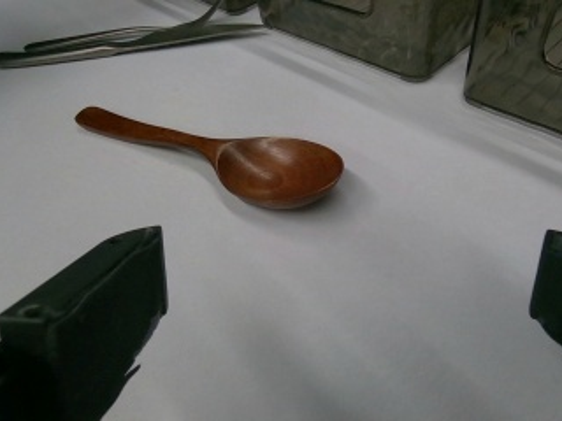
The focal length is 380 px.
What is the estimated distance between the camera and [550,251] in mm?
73

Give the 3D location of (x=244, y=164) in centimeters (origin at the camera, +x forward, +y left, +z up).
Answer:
(17.9, 1.6, 2.2)

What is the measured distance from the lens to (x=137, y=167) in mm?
213

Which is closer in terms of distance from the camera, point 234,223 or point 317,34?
point 234,223

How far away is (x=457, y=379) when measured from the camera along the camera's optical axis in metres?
0.111

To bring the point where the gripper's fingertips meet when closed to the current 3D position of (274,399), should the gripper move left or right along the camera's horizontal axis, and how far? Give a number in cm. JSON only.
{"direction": "left", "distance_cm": 1.9}

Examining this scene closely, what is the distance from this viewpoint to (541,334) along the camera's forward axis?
11.3 cm

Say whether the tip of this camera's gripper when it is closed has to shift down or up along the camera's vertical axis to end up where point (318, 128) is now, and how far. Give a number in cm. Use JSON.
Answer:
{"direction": "up", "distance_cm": 5.0}

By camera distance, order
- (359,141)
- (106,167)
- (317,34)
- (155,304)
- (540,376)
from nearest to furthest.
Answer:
(155,304) < (540,376) < (359,141) < (106,167) < (317,34)

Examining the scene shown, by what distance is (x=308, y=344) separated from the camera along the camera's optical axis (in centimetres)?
12.9

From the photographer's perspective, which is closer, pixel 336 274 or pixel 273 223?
pixel 336 274

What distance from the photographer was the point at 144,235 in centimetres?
8.0

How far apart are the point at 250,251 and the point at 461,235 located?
84 millimetres

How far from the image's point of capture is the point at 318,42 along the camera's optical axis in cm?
25.5

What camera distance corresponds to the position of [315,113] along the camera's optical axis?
21.0 centimetres

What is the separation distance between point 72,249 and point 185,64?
0.156 meters

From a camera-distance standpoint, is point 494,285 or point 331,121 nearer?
point 494,285

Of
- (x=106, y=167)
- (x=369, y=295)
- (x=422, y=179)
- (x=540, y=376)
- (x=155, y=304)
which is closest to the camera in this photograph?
(x=155, y=304)

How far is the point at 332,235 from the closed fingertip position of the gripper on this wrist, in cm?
4.4

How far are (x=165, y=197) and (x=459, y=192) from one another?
0.446 feet

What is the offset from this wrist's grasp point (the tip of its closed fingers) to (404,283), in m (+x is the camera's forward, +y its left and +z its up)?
(0.023, -0.028, -0.020)

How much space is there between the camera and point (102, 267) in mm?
68

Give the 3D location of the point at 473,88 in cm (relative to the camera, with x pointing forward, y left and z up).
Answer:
(18.9, -9.9, 6.3)

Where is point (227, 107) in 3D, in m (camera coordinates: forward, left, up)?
(0.230, 0.031, 0.061)

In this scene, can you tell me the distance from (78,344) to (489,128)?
0.186 meters

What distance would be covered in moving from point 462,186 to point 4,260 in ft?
0.696

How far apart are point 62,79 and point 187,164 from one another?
0.547ft
